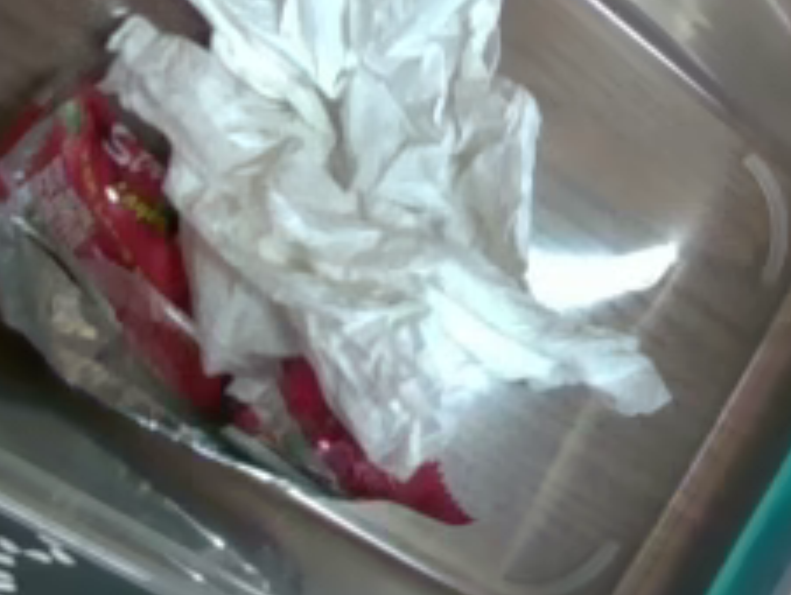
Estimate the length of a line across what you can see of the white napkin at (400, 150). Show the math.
Actual size: about 8.7 cm
Endpoints: (185, 235), (531, 99)
Apparent size = sqrt((531 - 185)^2 + (235 - 99)^2) = 372 px
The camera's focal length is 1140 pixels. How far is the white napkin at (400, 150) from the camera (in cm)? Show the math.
Depth = focal length * actual size / apparent size = 1140 * 8.7 / 372 = 26.7 cm
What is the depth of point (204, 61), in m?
0.26
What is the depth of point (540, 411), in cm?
32.6
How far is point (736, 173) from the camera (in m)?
0.35
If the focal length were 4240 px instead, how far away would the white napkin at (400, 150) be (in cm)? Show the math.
Depth = focal length * actual size / apparent size = 4240 * 8.7 / 372 = 99.2 cm
